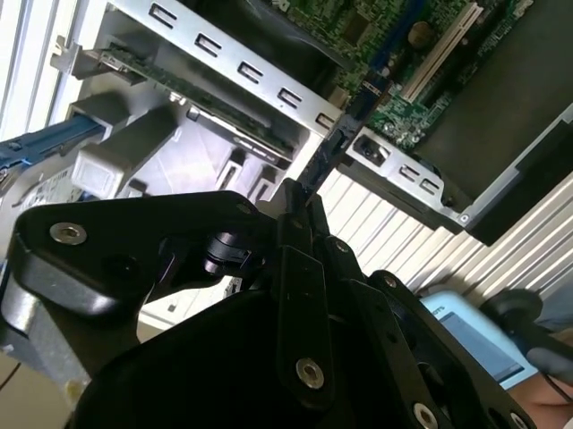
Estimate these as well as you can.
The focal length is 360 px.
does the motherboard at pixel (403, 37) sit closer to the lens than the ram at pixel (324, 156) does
no
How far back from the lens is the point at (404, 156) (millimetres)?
Estimated at 187 millimetres.
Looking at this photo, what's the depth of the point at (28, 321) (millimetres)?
The point at (28, 321) sits about 69 millimetres away.
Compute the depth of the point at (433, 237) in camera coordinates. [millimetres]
It's about 410 millimetres away.
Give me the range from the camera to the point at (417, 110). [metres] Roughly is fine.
That's 0.33 metres.
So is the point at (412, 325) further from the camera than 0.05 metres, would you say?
yes
